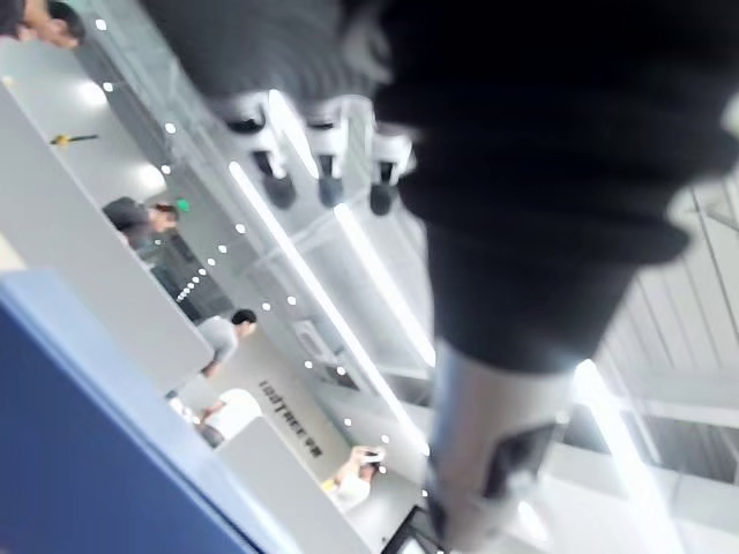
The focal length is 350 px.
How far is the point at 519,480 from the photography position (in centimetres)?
6.3

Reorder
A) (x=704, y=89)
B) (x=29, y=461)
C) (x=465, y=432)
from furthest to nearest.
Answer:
(x=29, y=461) > (x=465, y=432) > (x=704, y=89)

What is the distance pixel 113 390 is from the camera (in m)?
0.098

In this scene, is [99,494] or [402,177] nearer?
[402,177]

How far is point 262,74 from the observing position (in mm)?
61

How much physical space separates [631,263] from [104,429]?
0.123 meters

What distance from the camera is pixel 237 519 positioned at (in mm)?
116

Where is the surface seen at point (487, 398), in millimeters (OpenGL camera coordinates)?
(18, -19, -57)

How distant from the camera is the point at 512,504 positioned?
0.065 meters

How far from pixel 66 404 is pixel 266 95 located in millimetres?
92

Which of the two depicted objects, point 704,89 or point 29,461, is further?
point 29,461

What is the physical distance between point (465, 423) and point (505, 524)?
0.041 m

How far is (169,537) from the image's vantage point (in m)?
0.096

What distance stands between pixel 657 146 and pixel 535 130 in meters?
0.014

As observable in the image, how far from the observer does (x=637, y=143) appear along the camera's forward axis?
4.1 cm

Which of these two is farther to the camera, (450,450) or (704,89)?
(450,450)

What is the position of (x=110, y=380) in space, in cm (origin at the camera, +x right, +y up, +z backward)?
(-7.9, -2.8, -10.2)

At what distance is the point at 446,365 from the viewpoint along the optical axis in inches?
2.42

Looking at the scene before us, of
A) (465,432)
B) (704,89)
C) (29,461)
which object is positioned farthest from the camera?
(29,461)

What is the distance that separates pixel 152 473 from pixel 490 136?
11.6 centimetres

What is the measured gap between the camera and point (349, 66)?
52mm

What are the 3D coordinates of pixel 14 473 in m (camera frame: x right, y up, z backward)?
(-0.090, -0.047, -0.084)

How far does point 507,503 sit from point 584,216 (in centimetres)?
5.5
